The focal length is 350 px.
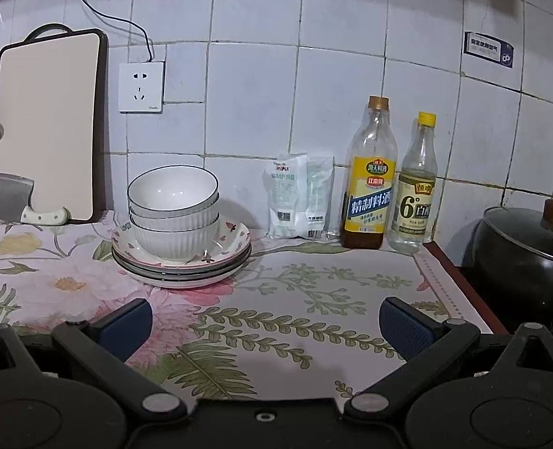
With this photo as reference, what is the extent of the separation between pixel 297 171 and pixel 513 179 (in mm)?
468

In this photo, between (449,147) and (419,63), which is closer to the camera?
(419,63)

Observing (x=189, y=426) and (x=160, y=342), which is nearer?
(x=189, y=426)

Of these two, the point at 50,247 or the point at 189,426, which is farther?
the point at 50,247

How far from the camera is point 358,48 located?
21.24 inches

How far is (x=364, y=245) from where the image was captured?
60.3 cm

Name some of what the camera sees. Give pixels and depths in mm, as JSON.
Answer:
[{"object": "lidded pot", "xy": [541, 253], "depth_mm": 393}, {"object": "salt bag", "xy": [299, 197], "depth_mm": 596}]

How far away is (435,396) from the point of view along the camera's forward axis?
0.06m

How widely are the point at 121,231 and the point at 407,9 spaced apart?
1.982 feet

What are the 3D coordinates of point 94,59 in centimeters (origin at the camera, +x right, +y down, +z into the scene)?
(-32.4, -29.4, 51.9)

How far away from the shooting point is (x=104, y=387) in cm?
6.0

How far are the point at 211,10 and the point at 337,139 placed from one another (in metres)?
0.32

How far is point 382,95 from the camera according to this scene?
0.57m

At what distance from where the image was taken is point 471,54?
53.2cm

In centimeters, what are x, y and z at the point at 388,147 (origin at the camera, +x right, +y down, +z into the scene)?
(18.6, -12.7, 55.3)

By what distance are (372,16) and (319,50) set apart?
4.56 inches

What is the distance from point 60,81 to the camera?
0.53m

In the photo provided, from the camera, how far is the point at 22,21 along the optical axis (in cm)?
49.1
